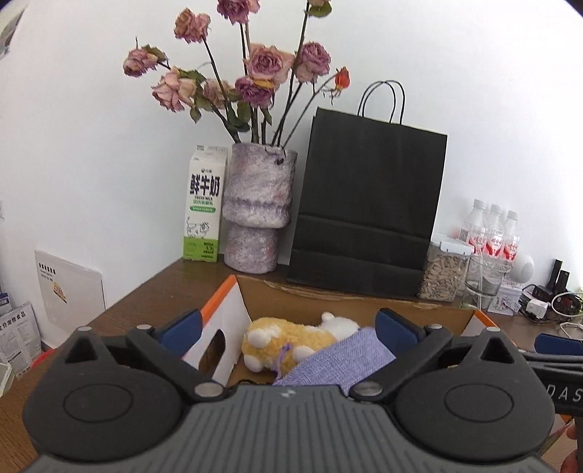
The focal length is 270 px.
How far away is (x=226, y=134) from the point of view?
569mm

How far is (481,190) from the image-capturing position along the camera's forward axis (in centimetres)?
53.4

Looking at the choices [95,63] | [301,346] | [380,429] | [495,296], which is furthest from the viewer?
[95,63]

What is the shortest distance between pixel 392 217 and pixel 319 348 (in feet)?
1.059

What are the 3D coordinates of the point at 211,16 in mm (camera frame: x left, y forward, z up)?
(200, 496, 586)

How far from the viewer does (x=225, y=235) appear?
56.1cm

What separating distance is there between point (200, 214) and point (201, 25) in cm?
36.5

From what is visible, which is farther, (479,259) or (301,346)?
(479,259)

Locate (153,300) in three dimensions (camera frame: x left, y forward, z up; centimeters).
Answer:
(20.1, 36.0, -8.4)

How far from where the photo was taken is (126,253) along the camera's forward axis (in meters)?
0.666

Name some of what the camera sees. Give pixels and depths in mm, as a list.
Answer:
- purple pouch (342, 360): 206 mm

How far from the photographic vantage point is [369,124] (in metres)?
0.449

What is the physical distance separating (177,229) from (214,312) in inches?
17.86

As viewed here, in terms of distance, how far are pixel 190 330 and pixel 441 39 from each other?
776mm

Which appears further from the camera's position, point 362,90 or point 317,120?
point 362,90

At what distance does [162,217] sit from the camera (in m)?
0.629

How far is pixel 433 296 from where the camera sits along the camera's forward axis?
49.9 centimetres

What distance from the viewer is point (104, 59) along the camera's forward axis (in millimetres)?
539
